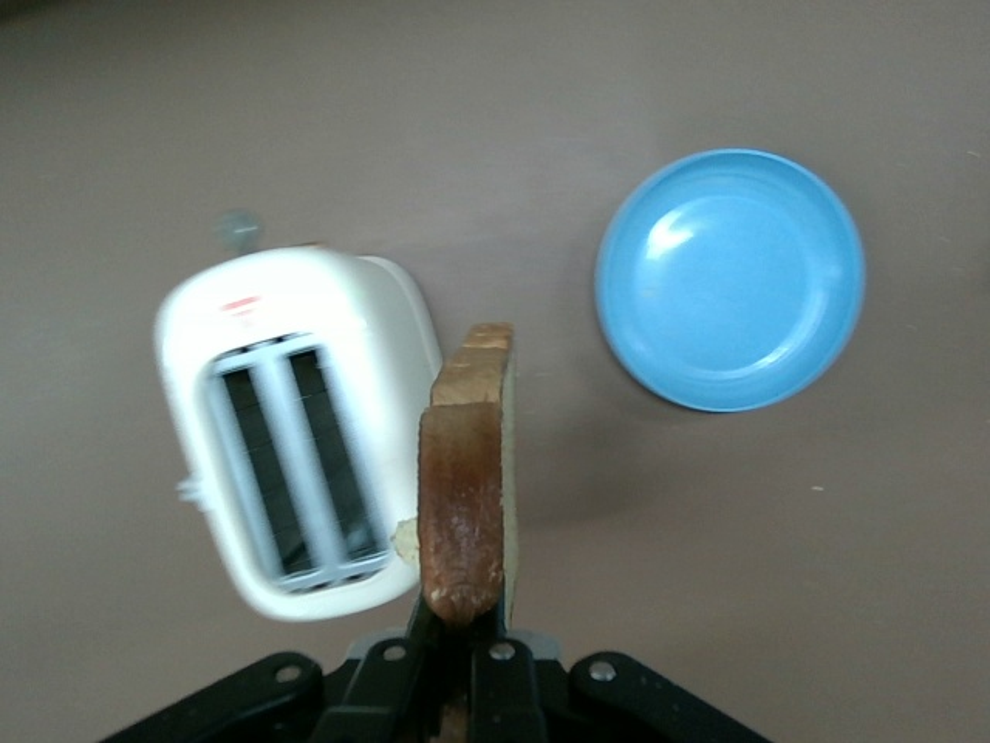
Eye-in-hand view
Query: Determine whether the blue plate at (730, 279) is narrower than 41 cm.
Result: Yes
